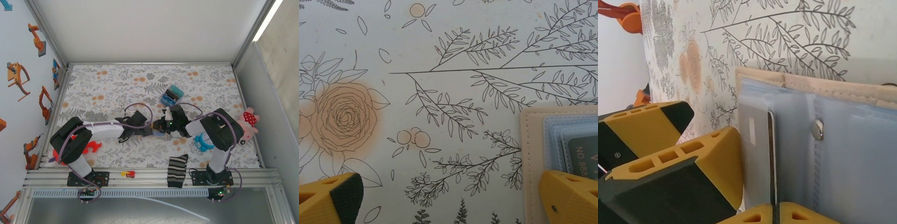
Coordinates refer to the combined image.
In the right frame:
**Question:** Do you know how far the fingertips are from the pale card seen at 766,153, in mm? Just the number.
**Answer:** 28

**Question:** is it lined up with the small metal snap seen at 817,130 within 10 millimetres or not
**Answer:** No.

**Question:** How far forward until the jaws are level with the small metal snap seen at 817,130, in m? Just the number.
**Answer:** 0.015

